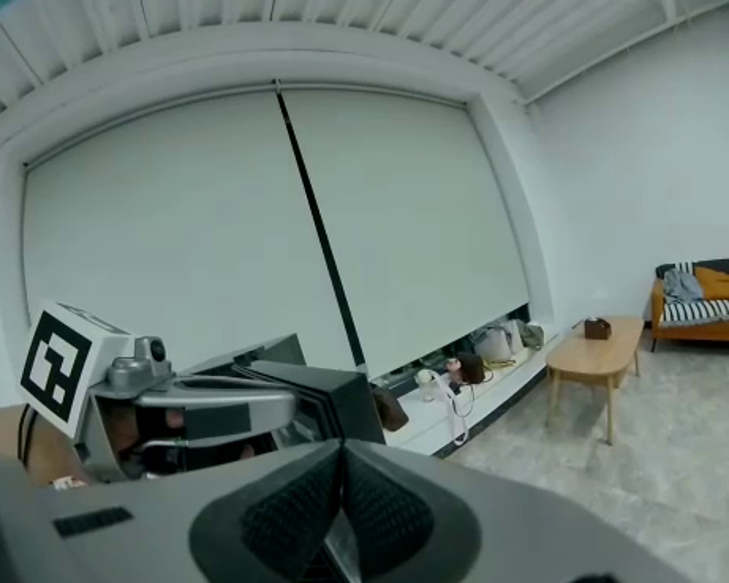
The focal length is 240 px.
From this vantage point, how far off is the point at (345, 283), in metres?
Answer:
1.326
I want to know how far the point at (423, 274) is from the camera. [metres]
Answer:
1.555
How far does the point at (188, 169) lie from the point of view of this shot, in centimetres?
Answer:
105.7
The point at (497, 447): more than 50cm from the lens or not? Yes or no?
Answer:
yes
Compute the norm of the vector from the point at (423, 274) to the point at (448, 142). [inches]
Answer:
49.0
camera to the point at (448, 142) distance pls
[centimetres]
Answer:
187.0
